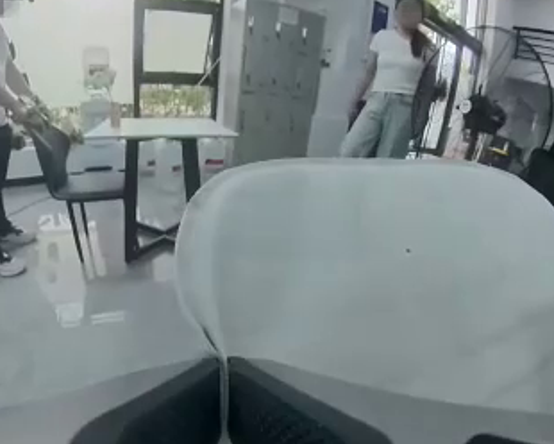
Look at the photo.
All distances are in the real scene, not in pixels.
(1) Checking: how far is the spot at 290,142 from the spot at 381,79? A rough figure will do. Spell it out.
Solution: one hundred ninety-nine centimetres
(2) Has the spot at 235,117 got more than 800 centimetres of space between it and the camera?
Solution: no
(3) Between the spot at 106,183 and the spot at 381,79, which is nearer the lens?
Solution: the spot at 106,183
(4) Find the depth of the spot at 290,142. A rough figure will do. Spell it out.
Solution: four hundred twenty centimetres
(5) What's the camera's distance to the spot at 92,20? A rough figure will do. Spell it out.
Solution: two hundred seventy-six centimetres
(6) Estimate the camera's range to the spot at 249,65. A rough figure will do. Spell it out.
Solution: three hundred thirty-two centimetres
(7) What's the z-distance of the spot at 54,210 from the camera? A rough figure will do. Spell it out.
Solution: two hundred forty-four centimetres
